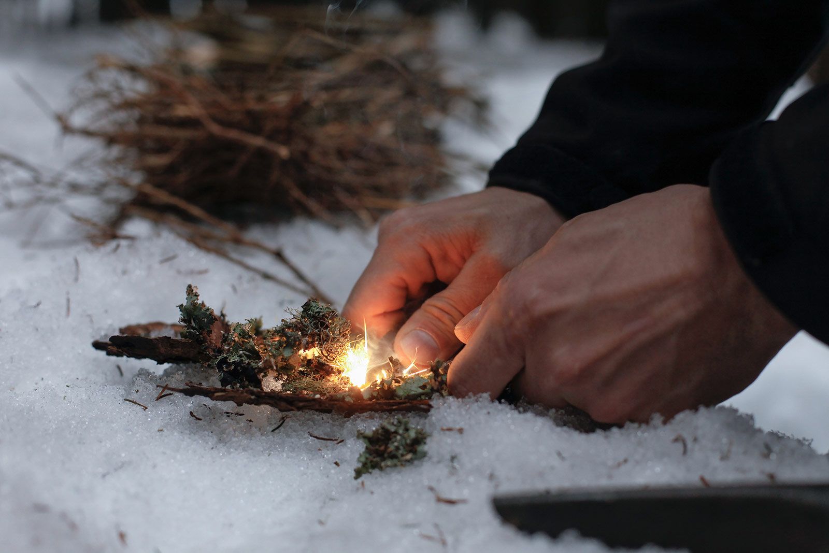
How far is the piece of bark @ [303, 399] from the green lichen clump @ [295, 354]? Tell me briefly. Roughly 3.1 centimeters.
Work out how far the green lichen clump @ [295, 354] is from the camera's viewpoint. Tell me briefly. The depth is 29.9 centimeters.
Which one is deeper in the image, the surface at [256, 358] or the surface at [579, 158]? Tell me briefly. Farther: the surface at [579, 158]
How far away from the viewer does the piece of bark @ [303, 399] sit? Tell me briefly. Maybe 27.2 centimeters.
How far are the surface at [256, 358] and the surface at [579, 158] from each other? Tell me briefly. Best guess: 18.3 centimeters.
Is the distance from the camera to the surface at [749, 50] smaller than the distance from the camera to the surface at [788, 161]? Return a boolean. False
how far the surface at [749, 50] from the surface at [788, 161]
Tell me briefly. It's about 10.7 centimeters.
